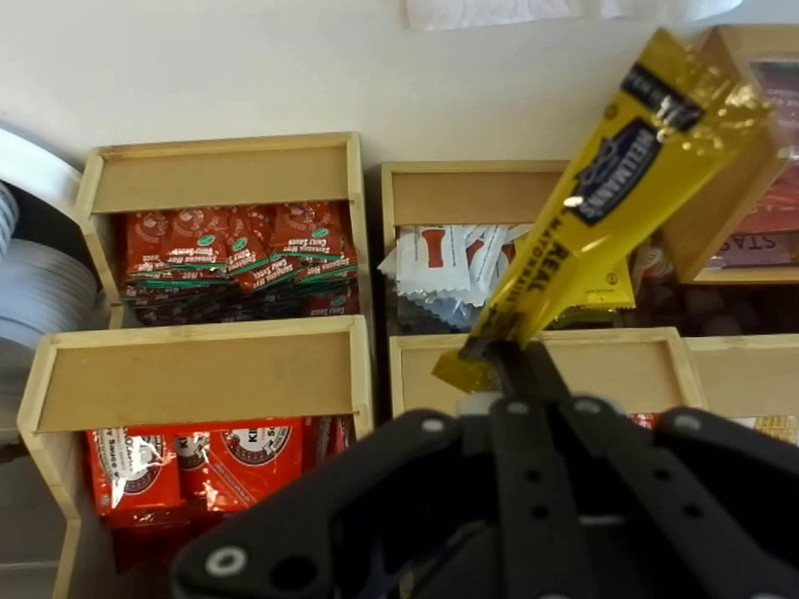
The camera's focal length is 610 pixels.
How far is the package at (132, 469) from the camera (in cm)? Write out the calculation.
True size: about 5.0 cm
Opposite edges: (92, 474), (175, 464)
Size in pixels = sqrt((175 - 92)^2 + (474 - 464)^2) = 84 px
Distance = focal length * true size / size in pixels = 610 * 5.0 / 84 = 36.3 cm
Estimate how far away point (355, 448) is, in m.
0.11
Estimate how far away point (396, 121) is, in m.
0.38
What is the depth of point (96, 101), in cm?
35.4
